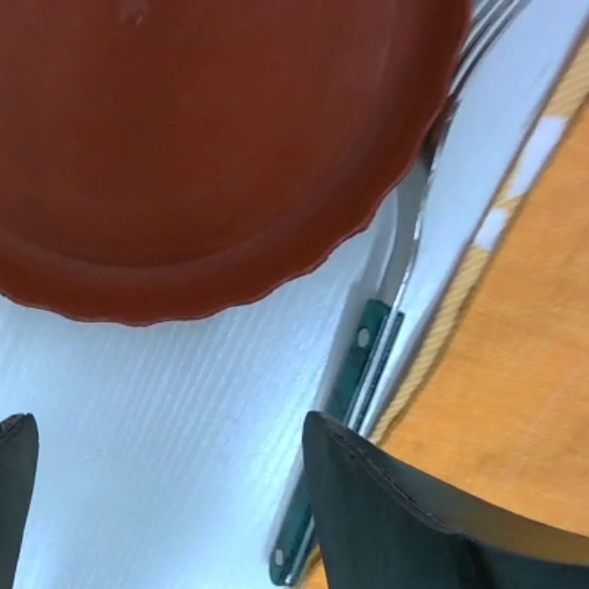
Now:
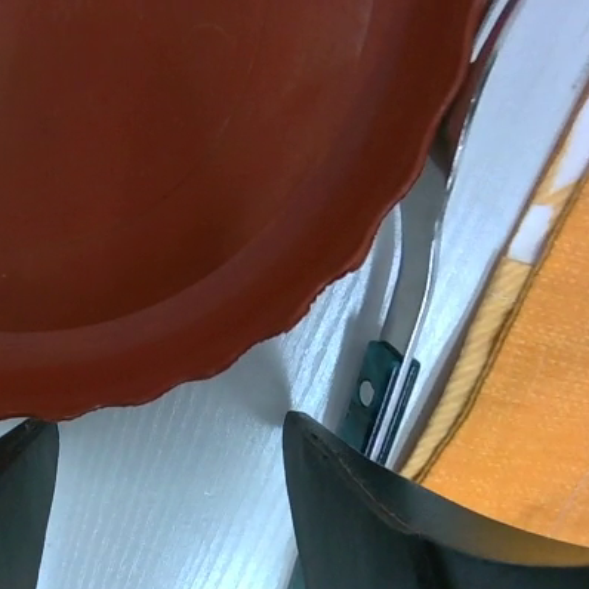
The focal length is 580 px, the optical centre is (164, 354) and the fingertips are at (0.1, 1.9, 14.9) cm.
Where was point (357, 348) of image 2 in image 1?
[358, 304]
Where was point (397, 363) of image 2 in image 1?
[386, 313]
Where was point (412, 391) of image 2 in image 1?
[396, 339]
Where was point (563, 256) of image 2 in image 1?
[513, 248]
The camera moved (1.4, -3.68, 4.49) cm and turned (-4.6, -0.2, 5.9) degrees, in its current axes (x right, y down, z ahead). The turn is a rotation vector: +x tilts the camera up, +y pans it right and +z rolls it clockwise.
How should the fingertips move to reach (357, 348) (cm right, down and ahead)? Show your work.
In image 1: (358, 304)
Lens distortion: small
Without the rotation = (358, 304) rotated by (4.6, 0.2, -5.9) degrees = (354, 237)
Parallax in y = 237 - 348 = -111 px
Pixels from centre = 237 - 354 = -117 px
Depth = (focal length × move down - pixels from centre × move ahead) / parallax = (580 × (-3.68) - (-117) × 4.49) / (-111) = (-2134.4 - (-525.33)) / (-111) = -1609.07 / (-111) = 14.5 cm
Right of the camera = (x - centre x) × depth / focal length = (357 - 164) × 14.5 / 580 = 4.8 cm
Down from the camera = (y - centre y) × depth / focal length = (348 - 354) × 14.5 / 580 = -0.1 cm
From the fingertips = (right, down, depth) - fingertips = (4.8, -0.1, 14.5) - (0.1, 1.9, 14.9) = (4.7, -2.0, -0.4) cm
Between the fingers? maybe
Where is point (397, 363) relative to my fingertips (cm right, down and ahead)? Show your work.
In image 1: (386, 313)
Lens distortion: small
Without the rotation = (386, 313) rotated by (4.6, 0.2, -5.9) degrees = (383, 243)
Parallax in y = 243 - 363 = -120 px
Pixels from centre = 243 - 354 = -111 px
Depth = (focal length × move down - pixels from centre × move ahead) / parallax = (580 × (-3.68) - (-111) × 4.49) / (-120) = (-2134.4 - (-498.39)) / (-120) = -1636.01 / (-120) = 13.6 cm
Right of the camera = (x - centre x) × depth / focal length = (397 - 164) × 13.6 / 580 = 5.5 cm
Down from the camera = (y - centre y) × depth / focal length = (363 - 354) × 13.6 / 580 = 0.2 cm
From the fingertips = (right, down, depth) - fingertips = (5.5, 0.2, 13.6) - (0.1, 1.9, 14.9) = (5.4, -1.7, -1.3) cm
Between the fingers? no
